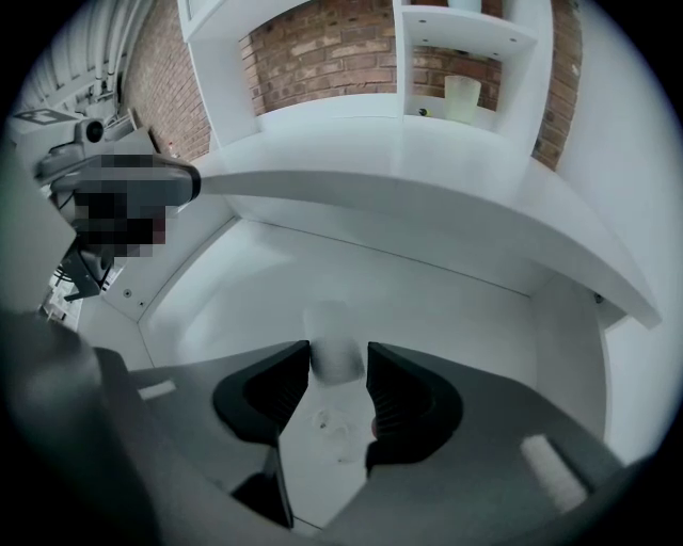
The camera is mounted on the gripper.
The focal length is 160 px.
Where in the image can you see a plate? Not in frame.
Is the point at 195,228 nearer the camera than the open desk drawer at 449,287 is? No.
Of the point at 225,300 and the point at 352,356, is the latter farther from the camera? No.
dist the point at 356,256 to the point at 241,295? 15.0 cm.
